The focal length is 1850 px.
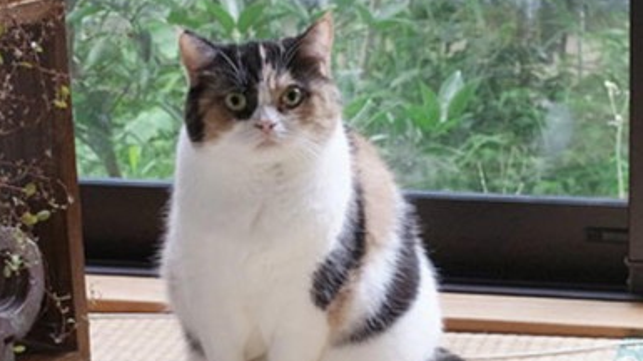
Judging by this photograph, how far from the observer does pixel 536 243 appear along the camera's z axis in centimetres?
290

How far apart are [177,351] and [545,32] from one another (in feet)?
2.43

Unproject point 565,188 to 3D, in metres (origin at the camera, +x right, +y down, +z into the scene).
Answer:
(0.38, 0.01, 2.90)

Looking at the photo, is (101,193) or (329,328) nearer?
(329,328)

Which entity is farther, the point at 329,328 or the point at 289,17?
the point at 289,17

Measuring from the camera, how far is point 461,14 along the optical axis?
286 centimetres

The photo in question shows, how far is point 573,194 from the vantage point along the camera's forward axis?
289 cm

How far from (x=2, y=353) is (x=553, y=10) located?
977 millimetres

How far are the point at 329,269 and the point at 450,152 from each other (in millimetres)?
628

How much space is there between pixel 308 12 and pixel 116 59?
1.11ft

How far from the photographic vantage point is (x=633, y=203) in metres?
2.79

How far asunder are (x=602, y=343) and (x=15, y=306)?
0.83 meters

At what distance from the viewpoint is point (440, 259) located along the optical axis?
2.96 m

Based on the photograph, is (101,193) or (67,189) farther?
(101,193)

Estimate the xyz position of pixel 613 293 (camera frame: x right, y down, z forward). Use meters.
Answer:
(0.45, 0.17, 2.84)

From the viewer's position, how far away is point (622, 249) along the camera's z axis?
2.86 meters

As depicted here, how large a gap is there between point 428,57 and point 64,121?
63 centimetres

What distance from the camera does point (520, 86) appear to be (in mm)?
2869

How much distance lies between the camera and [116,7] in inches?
119

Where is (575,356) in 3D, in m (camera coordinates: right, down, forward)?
(0.36, 0.25, 2.61)

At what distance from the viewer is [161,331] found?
110 inches
